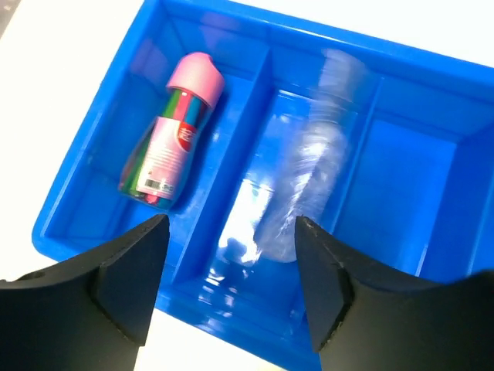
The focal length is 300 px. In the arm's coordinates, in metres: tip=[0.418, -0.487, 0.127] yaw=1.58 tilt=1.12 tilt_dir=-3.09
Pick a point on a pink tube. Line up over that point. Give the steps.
Pink tube: pixel (174, 131)
Where the gripper would land: (248, 238)
Error right in the image ≈ -0.052 m
Error up in the image ≈ 0.076 m
Image right, in the arm's axes = (cos(yaw), sin(yaw)) = (cos(1.58), sin(1.58)) = (-0.009, 1.000)
Image up, in the arm's axes = (-sin(yaw), cos(yaw)) = (-1.000, -0.009)
Move = error right × image right + error up × image up = -0.052 × (-0.009, 1.000) + 0.076 × (-1.000, -0.009) = (-0.076, -0.053) m
Goal = tip + move = (0.418, -0.487) + (-0.076, -0.053) = (0.342, -0.540) m
Length of the move = √((-0.076)² + (-0.053)²) = 0.093 m
Lined up before moving (within 0.02 m)? 0.093 ≥ 0.02, so no
